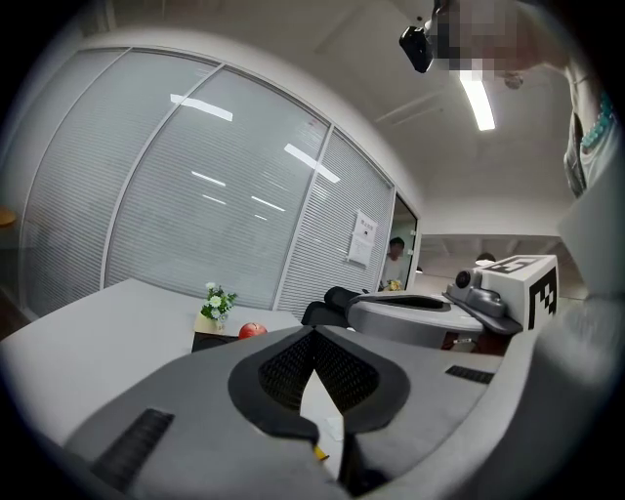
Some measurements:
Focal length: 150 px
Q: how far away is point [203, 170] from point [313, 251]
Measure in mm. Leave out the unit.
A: 919
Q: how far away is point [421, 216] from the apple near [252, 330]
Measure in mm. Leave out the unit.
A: 2824
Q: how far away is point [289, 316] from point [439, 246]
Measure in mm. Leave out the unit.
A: 4867
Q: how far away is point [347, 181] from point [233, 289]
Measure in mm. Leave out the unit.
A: 1283
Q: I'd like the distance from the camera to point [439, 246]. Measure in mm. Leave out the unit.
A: 3662
